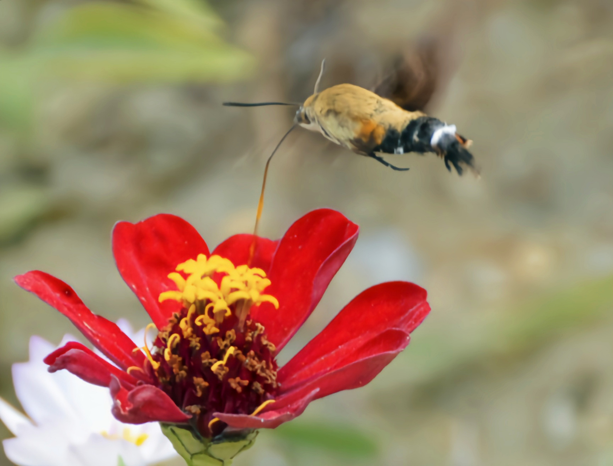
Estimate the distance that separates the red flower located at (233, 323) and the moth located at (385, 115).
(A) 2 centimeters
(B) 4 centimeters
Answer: B
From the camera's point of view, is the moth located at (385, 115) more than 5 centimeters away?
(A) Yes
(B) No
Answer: A
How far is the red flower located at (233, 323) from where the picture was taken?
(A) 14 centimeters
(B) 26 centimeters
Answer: A
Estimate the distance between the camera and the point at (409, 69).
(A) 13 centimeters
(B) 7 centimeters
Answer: A
